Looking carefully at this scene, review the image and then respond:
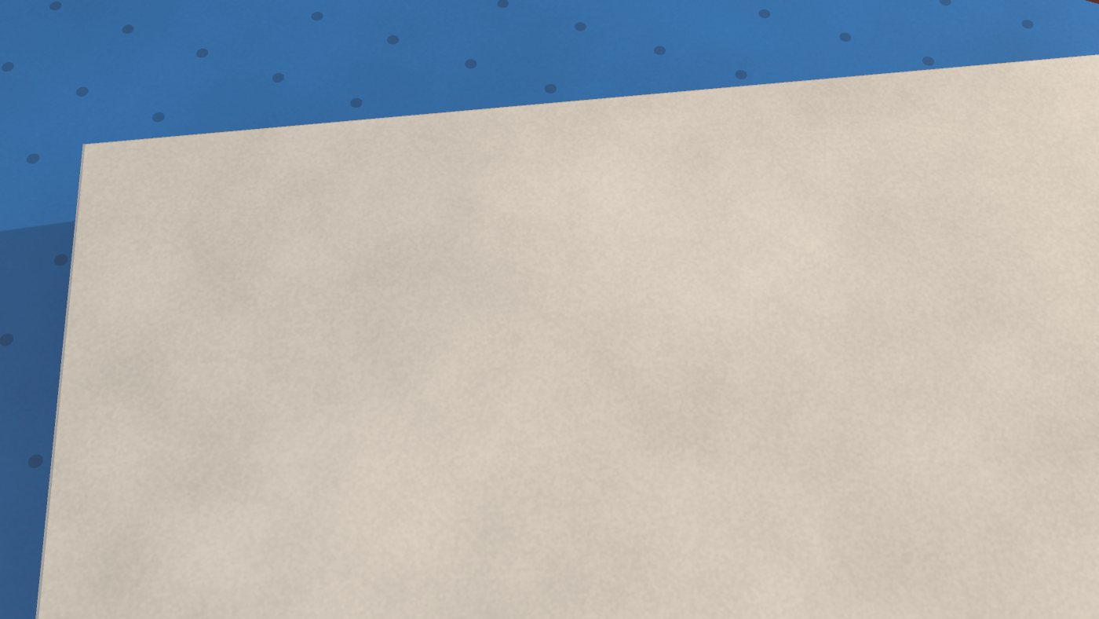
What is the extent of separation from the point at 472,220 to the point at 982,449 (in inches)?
3.76

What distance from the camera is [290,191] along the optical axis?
19.8 cm

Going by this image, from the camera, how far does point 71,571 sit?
0.166 m

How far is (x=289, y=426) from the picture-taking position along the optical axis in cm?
17.7

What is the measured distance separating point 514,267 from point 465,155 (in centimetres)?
2.6

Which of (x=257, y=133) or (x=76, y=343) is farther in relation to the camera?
(x=257, y=133)

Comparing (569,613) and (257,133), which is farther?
(257,133)

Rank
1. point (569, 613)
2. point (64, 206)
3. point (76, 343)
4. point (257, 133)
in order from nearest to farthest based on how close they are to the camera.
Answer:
point (569, 613) → point (76, 343) → point (257, 133) → point (64, 206)

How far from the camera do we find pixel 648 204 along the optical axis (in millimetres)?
197

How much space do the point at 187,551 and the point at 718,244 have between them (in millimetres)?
103

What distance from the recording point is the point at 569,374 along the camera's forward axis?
182 millimetres

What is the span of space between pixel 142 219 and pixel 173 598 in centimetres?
7.0

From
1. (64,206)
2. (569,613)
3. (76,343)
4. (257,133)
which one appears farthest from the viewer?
(64,206)

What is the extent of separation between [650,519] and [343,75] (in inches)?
5.05

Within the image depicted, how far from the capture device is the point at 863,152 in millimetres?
203

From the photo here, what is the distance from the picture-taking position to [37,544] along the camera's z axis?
0.634 ft

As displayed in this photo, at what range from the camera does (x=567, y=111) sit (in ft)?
0.679

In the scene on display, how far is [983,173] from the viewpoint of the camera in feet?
0.660

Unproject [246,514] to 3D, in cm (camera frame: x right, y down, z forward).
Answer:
(-4.8, 3.2, 17.0)

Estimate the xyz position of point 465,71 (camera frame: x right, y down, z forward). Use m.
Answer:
(-0.019, -0.054, 0.243)

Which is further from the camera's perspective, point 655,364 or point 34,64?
point 34,64

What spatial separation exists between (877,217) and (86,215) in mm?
144

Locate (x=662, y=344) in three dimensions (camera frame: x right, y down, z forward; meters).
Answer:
(0.019, 0.006, 0.184)
